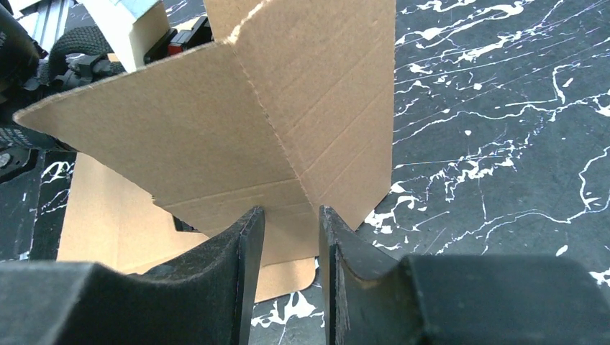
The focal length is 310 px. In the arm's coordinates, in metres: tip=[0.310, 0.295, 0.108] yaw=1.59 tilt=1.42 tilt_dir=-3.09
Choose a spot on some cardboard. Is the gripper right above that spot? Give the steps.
Cardboard: at (247, 123)
Spot straight below the gripper: (305, 235)
Offset right in the picture ≈ 0.002 m
Offset up in the picture ≈ 0.006 m
Picture right, in the arm's axes = (cos(yaw), sin(yaw)) = (cos(1.59), sin(1.59)) = (-0.019, 1.000)
Picture up, in the arm's axes = (-sin(yaw), cos(yaw)) = (-1.000, -0.019)
Move = offset right * picture right + offset up * picture up = 0.002 * (-0.019, 1.000) + 0.006 * (-1.000, -0.019) = (-0.006, 0.002) m
New position = tip + move = (0.310, 0.295) + (-0.006, 0.002) = (0.304, 0.297) m
Length of the move = sqrt((-0.006)^2 + 0.002^2) = 0.006 m
Lined up (within 0.02 m)? 0.006 < 0.02, so yes
